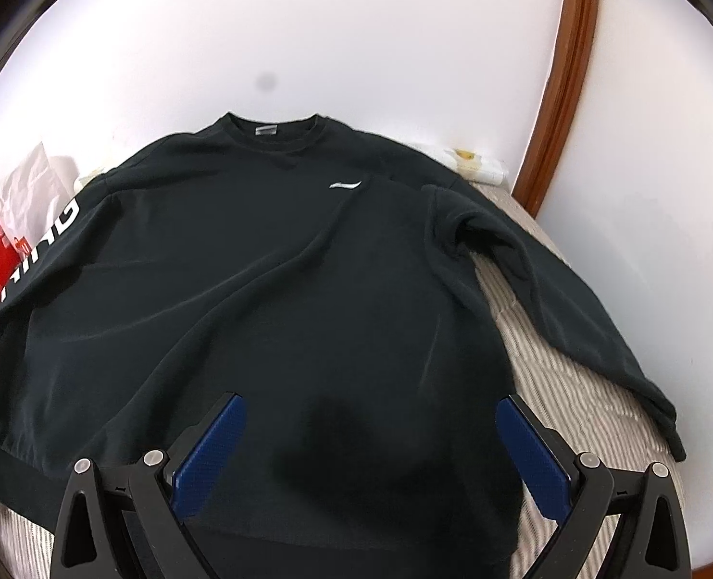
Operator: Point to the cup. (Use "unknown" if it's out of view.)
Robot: unknown
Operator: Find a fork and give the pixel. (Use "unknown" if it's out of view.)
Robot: unknown
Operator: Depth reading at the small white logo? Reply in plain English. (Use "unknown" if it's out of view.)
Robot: Looks like 0.403 meters.
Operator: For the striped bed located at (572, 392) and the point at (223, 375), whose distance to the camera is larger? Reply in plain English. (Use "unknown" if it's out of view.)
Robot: I'd go with the striped bed located at (572, 392).
